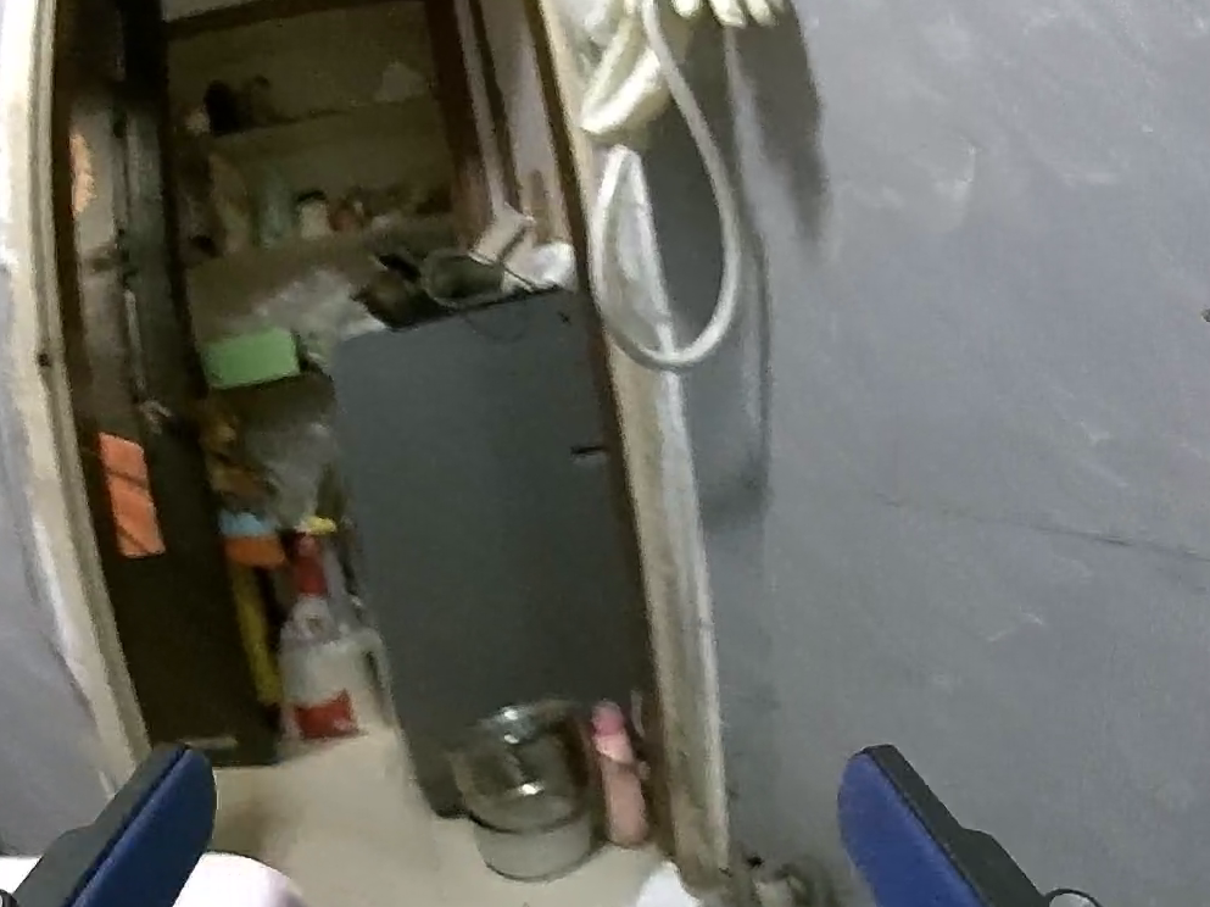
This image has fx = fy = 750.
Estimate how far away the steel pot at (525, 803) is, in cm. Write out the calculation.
True span ≈ 20.3 cm
Opposite edges: (463, 809), (597, 776)
Span in pixels = √((597 - 463)² + (809 - 776)²) = 138 px
Distance from the camera = focal length · true span / span in pixels = 750 · 20.3 / 138 = 110.3 cm
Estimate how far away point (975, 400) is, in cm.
49.3
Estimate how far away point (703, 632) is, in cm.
89.8
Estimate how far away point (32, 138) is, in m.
0.681
